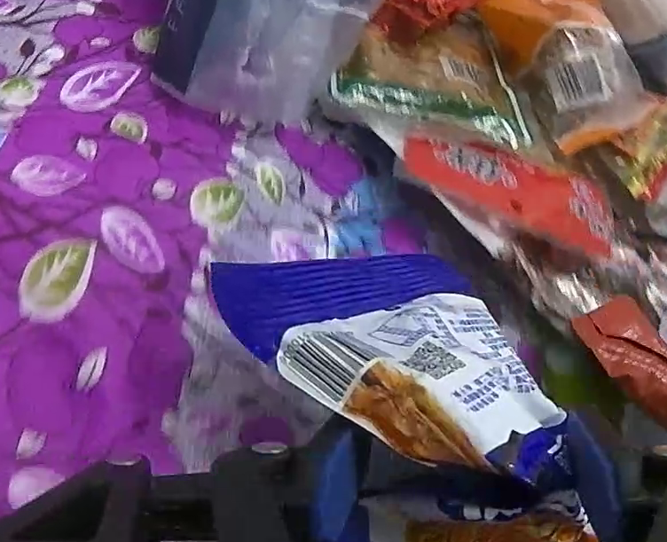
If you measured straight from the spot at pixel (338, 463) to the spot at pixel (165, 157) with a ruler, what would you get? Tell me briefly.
Roughly 14 centimetres in a straight line.

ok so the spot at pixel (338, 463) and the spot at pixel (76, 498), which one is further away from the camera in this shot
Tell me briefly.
The spot at pixel (338, 463) is deeper.

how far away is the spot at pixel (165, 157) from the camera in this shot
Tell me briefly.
About 22 centimetres from the camera.

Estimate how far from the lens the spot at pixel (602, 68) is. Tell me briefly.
30 centimetres, roughly.

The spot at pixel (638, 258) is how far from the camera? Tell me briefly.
It's about 30 centimetres away.

